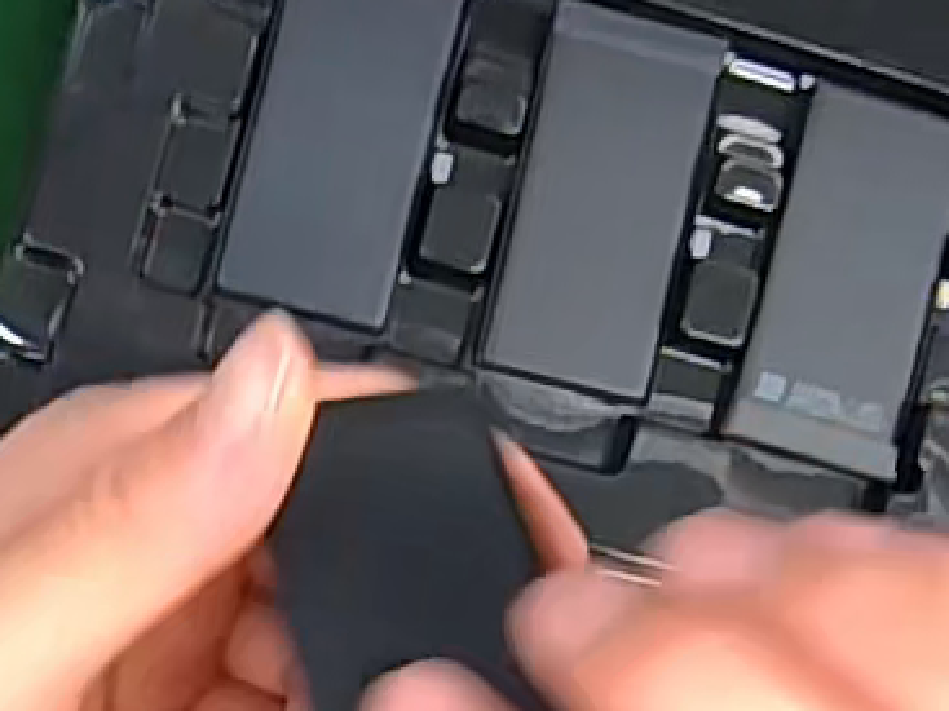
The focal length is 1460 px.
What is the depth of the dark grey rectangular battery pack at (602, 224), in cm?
29.9
